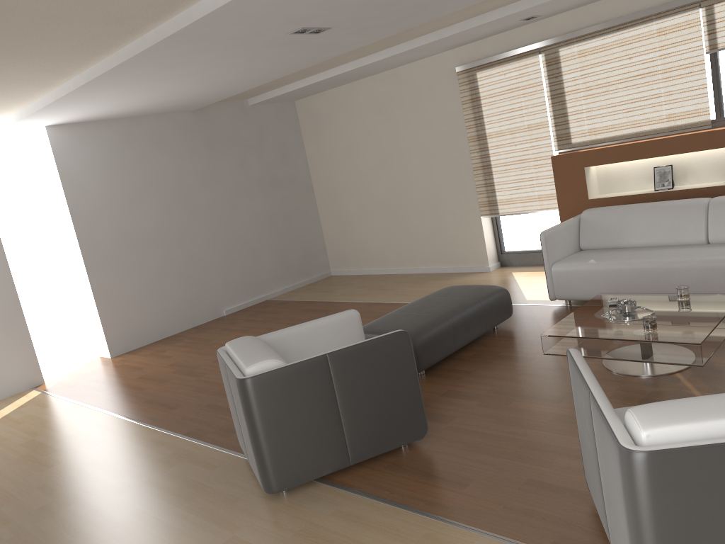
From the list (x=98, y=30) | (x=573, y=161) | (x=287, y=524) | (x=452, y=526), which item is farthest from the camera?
(x=573, y=161)

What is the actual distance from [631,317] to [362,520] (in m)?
2.10

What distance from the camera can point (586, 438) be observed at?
2324 millimetres

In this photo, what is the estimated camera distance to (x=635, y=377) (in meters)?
3.68

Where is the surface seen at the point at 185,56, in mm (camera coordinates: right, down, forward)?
(-1265, -1543, 4495)

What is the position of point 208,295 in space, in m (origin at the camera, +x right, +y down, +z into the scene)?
(-1.89, 0.29, 7.70)

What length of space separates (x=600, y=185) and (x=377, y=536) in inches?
187

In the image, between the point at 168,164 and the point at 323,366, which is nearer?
the point at 323,366

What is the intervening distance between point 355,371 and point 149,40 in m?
2.51

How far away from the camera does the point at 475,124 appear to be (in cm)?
688

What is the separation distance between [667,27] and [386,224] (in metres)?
3.92

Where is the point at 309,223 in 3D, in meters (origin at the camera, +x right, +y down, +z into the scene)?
(-0.75, -0.69, 8.89)

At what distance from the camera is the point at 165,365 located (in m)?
6.06

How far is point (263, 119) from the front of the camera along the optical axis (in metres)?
8.35

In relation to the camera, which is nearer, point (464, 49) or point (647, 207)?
point (647, 207)

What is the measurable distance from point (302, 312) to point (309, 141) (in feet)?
9.12

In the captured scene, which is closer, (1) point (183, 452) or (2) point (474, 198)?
(1) point (183, 452)

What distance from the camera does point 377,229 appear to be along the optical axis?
8.31 m

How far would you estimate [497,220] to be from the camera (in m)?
7.29

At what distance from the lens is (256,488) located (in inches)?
129

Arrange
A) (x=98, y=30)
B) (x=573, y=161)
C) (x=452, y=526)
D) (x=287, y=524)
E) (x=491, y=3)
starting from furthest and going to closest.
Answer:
1. (x=573, y=161)
2. (x=491, y=3)
3. (x=98, y=30)
4. (x=287, y=524)
5. (x=452, y=526)

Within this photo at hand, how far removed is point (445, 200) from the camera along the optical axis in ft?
24.4

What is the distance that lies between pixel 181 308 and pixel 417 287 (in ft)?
9.16
